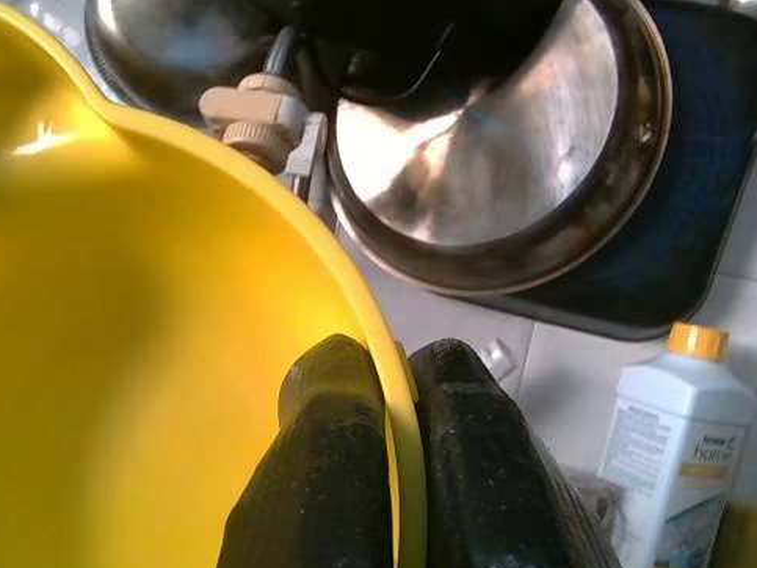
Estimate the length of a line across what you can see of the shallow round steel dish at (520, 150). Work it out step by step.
Real span ≈ 26.3 cm
Edges: (356, 237), (668, 73)
Apparent span = √((668 - 356)² + (237 - 73)²) = 352 px
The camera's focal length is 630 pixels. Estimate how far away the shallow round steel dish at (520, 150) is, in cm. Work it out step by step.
Depth = focal length · real span / apparent span = 630 · 26.3 / 352 = 47.1 cm
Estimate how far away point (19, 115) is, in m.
0.118
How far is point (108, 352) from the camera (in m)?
0.141
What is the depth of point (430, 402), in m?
0.075
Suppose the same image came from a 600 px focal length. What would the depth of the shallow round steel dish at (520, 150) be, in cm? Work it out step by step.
Depth = focal length · real span / apparent span = 600 · 26.3 / 352 = 44.8 cm
